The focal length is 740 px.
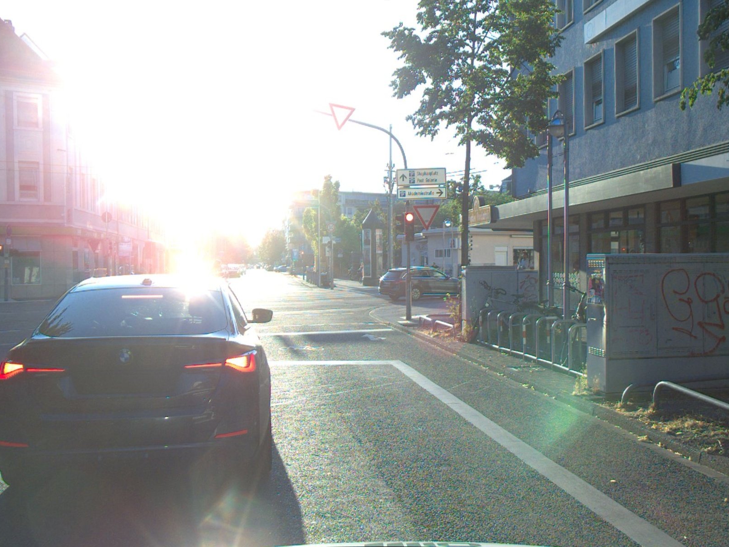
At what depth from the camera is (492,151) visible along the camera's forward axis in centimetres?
1600

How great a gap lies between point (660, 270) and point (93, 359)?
682 centimetres

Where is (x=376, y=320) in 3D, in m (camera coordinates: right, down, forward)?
(0.37, 1.37, 22.50)

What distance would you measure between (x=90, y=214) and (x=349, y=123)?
30692 mm

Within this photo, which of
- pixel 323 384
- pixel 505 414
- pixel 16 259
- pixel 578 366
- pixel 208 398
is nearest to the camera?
pixel 208 398

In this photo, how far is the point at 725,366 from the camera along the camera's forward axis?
898 cm

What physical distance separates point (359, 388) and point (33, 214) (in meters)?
35.7

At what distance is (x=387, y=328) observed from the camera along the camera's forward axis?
19302mm

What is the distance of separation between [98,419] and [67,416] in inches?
7.1

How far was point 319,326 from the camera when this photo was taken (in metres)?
19.9

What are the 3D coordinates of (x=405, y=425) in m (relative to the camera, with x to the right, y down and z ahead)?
(0.41, 1.46, 7.42)

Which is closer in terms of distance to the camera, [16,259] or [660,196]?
[660,196]

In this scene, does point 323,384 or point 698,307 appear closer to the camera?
point 698,307

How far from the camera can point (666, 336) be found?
29.1 feet

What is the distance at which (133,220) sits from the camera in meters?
63.5

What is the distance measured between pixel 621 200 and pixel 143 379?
13681mm

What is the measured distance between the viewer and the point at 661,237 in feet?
54.9

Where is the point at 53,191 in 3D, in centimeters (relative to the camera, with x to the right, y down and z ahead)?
(-1705, -430, 4076)

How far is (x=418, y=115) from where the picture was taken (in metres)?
16.8

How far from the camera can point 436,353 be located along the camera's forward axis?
1368 centimetres

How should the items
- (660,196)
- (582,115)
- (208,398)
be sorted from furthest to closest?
(582,115), (660,196), (208,398)

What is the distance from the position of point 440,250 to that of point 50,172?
29.3 metres

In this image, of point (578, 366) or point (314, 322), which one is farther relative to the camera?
point (314, 322)
